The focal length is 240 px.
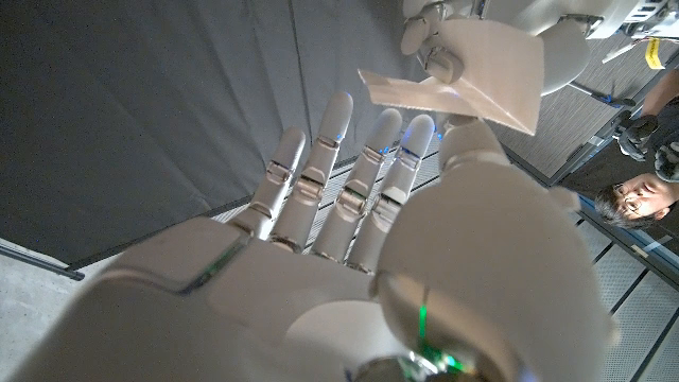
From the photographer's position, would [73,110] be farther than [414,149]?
Yes

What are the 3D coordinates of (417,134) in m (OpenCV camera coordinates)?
(0.039, -0.032, 0.126)

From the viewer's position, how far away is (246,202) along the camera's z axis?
2.647ft

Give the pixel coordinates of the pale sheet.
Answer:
[466,79]

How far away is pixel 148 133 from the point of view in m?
0.514

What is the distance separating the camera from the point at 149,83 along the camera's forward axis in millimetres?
454

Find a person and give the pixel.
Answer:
(637, 196)

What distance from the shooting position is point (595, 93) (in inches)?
56.06

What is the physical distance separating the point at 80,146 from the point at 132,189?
135 millimetres

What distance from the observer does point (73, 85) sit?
16.02 inches

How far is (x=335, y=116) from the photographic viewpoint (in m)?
0.127

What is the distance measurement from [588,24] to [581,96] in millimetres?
1920

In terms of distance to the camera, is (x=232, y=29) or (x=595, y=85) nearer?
(x=232, y=29)

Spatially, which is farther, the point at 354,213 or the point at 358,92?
the point at 358,92

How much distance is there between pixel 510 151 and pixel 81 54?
2378mm

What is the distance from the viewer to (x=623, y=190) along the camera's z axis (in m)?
1.433

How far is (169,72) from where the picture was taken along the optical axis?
1.499 feet

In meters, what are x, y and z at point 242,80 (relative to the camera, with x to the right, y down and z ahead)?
(-0.228, -0.248, 0.530)

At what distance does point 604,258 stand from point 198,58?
90.55 inches
